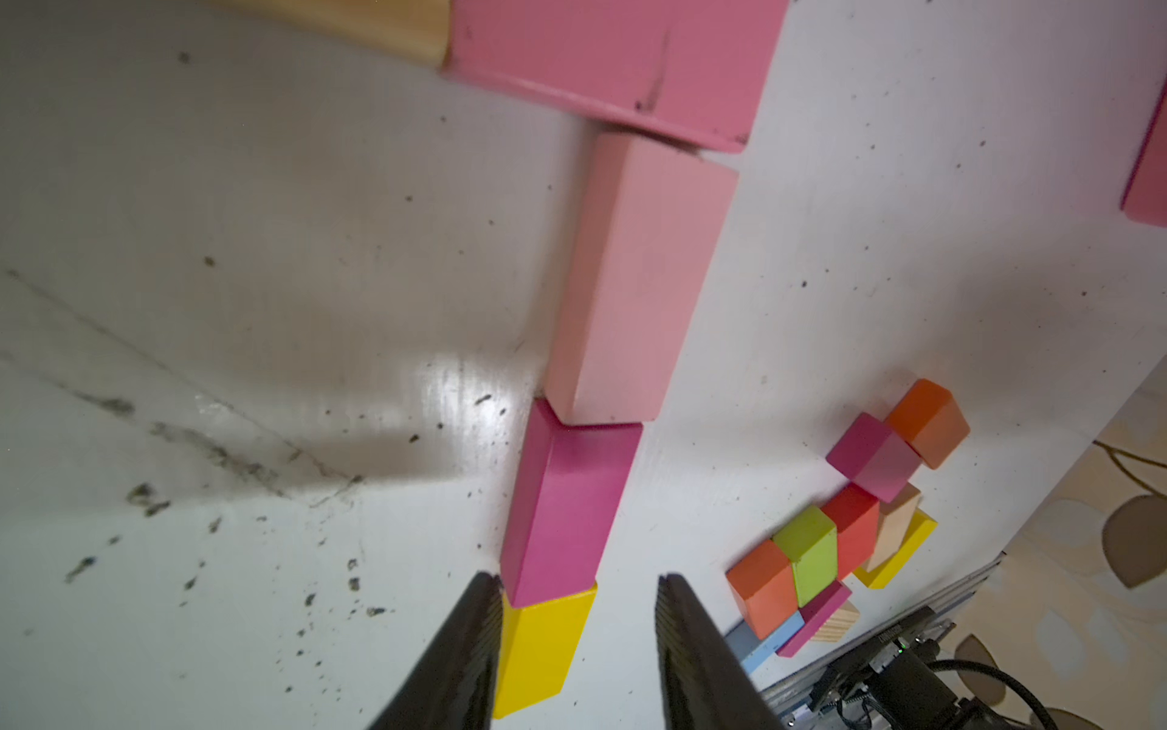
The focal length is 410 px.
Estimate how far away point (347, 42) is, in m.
0.064
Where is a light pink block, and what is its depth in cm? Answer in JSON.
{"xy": [662, 67], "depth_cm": 7.1}
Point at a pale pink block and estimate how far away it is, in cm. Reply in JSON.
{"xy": [658, 196], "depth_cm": 8.2}
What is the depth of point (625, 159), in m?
0.076
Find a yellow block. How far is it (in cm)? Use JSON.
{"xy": [921, 525], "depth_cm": 27.1}
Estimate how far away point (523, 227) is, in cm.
8.8
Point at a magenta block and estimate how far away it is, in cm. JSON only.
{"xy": [873, 457], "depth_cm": 18.5}
